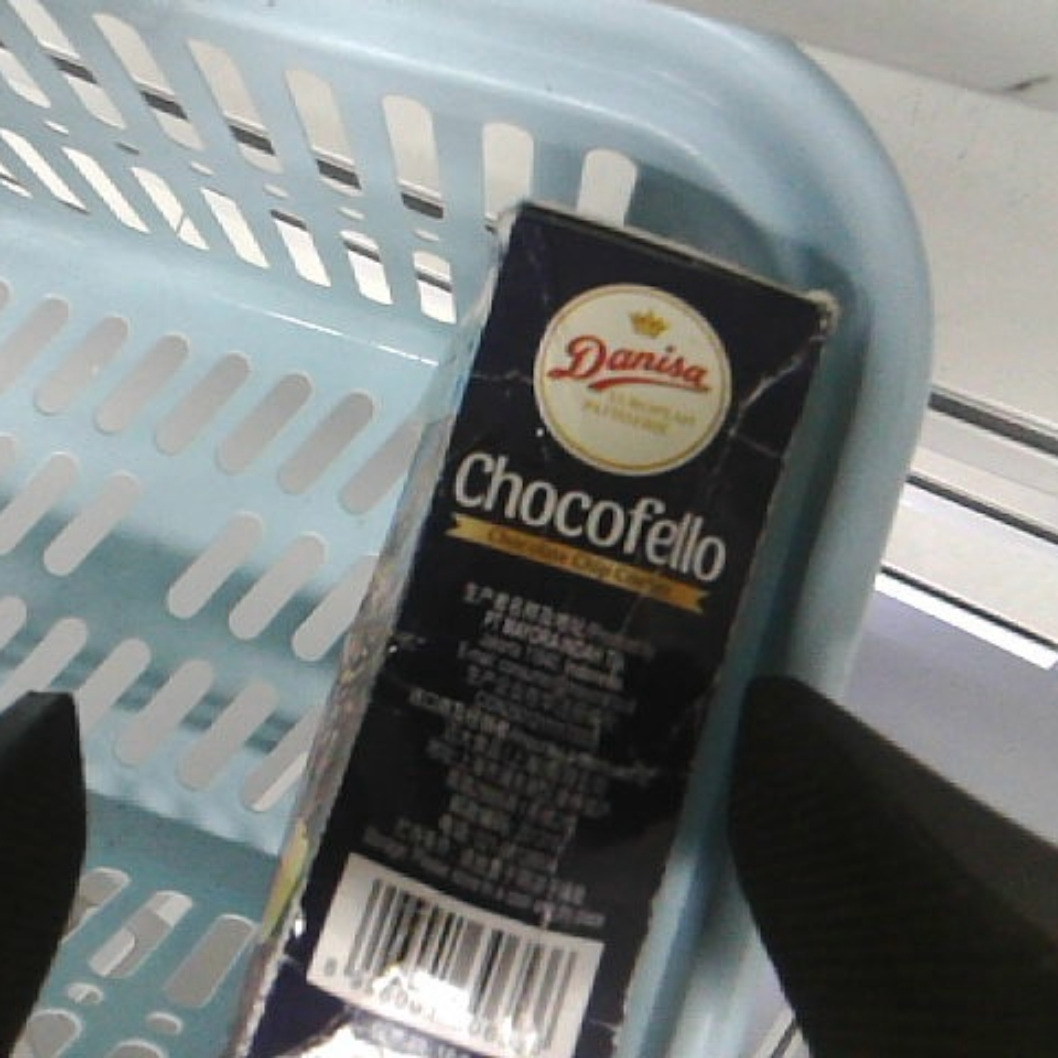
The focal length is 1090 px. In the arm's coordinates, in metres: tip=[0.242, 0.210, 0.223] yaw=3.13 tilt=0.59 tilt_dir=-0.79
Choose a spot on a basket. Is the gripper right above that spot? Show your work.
Basket: pixel (87, 292)
Where the gripper would land: (423, 757)
Gap right in the image ~ -0.155 m
Gap up in the image ~ 0.089 m
Image right, in the arm's axes = (cos(yaw), sin(yaw)) = (cos(3.13), sin(3.13)) = (-1.000, 0.012)
Image up, in the arm's axes = (-sin(yaw), cos(yaw)) = (-0.012, -1.000)
Move = gap right * image right + gap up * image up = -0.155 * (-1.000, 0.012) + 0.089 * (-0.012, -1.000) = (0.154, -0.091) m
Target = tip + move = (0.242, 0.210) + (0.154, -0.091) = (0.396, 0.119) m
Length of the move = sqrt(0.154**2 + (-0.091)**2) = 0.179 m
Lined up (within 0.02 m)? 0.179 >= 0.02, so no
